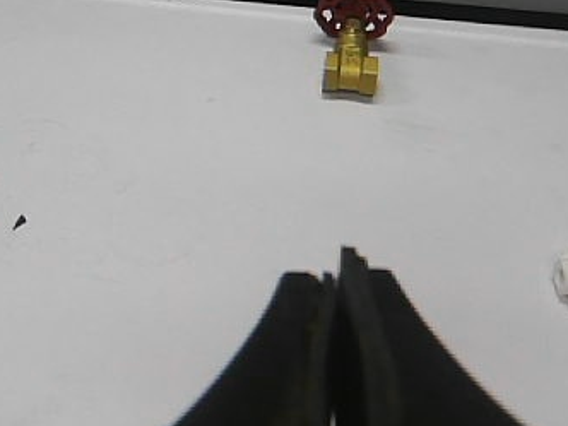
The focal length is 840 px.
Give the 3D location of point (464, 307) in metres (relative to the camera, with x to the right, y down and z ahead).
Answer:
(0.088, 0.046, 0.412)

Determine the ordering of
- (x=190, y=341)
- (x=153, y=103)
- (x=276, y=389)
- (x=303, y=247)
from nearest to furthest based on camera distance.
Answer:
1. (x=276, y=389)
2. (x=190, y=341)
3. (x=303, y=247)
4. (x=153, y=103)

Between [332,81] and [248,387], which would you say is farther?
[332,81]

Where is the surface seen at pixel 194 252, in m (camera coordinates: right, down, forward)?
(-0.045, 0.019, 0.427)

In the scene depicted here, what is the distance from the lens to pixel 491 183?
18.70 inches

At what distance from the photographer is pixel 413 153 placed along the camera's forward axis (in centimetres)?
49.0

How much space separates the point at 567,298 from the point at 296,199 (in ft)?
0.49

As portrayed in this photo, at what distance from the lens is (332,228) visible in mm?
444

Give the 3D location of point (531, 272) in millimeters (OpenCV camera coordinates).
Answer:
(127, 31, 430)

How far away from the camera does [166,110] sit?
0.50 meters

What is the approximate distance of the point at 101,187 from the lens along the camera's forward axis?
45.5cm

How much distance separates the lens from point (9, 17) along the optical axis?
1.840 ft

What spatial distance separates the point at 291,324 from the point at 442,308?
0.31 m

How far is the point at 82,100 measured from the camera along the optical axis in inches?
19.88

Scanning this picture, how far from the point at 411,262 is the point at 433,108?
0.430 ft

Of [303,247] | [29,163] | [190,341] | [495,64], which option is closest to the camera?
[190,341]

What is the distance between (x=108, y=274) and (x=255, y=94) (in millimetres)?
161

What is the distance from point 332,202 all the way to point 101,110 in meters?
0.15

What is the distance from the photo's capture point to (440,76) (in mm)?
546

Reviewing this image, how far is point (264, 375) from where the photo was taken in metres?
0.09

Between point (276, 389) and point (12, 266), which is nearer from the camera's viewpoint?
point (276, 389)

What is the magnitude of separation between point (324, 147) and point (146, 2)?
18.9 centimetres

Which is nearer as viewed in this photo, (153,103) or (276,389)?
(276,389)
